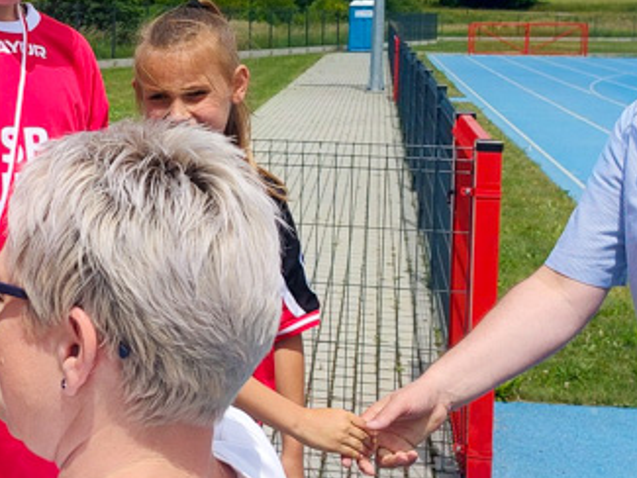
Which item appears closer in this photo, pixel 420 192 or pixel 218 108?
pixel 218 108

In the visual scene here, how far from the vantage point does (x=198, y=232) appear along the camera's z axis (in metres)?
1.38

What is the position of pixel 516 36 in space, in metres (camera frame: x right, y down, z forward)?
(12.05, -12.61, 75.66)

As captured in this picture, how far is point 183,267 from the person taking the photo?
4.45 ft

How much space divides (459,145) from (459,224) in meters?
0.44

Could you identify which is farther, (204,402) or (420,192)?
(420,192)

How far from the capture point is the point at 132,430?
1436mm

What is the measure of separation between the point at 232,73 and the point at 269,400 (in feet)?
2.91

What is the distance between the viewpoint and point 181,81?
3002mm

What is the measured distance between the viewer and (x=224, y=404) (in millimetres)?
1471

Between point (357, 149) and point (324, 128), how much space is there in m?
4.01

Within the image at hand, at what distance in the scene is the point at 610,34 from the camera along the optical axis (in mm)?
77166

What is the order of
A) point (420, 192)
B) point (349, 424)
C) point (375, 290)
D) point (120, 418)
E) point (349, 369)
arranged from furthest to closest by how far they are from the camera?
point (420, 192) > point (375, 290) > point (349, 369) > point (349, 424) > point (120, 418)

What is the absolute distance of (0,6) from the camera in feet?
7.71

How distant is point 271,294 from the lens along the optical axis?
1.48 meters

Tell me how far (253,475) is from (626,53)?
6429 centimetres

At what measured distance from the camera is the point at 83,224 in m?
1.36

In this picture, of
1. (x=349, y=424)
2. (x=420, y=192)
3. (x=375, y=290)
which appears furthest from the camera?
(x=420, y=192)

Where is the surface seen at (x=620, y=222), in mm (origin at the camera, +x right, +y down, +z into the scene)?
(721, -47, 3063)

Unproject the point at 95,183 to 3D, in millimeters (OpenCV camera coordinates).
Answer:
(-264, -65, 1388)

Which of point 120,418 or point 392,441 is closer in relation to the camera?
point 120,418

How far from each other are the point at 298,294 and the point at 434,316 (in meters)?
6.22

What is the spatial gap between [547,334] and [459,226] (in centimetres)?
361
